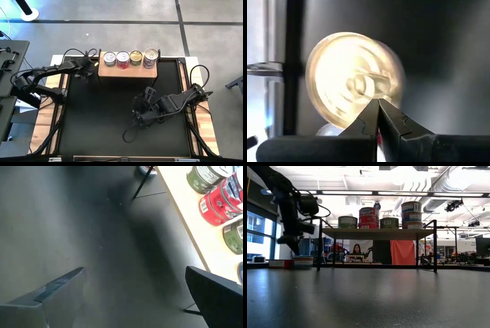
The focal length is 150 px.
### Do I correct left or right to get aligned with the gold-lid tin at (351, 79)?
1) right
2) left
2

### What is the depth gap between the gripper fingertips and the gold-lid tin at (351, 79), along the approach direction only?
15 millimetres

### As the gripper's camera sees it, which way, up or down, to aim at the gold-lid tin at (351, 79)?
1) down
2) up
2

